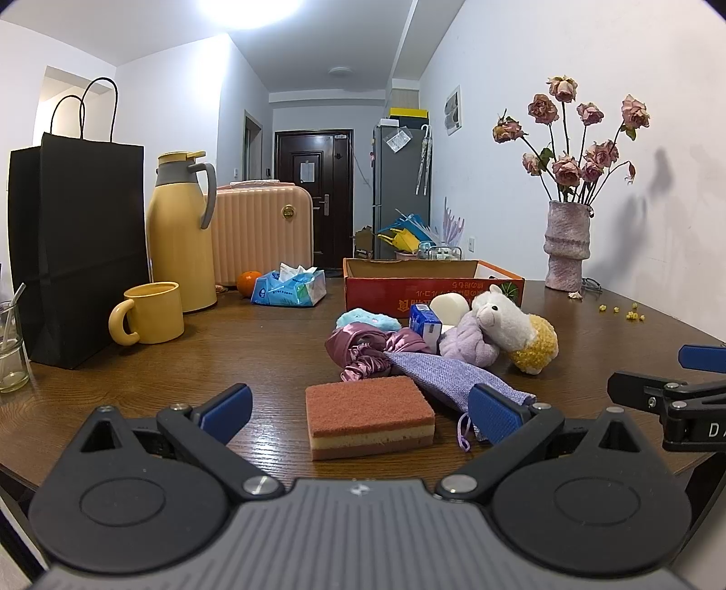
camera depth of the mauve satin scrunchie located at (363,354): 35.3 cm
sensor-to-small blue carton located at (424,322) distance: 40.8 cm
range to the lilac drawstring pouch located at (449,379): 28.9 cm
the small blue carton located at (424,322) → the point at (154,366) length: 35.4 cm
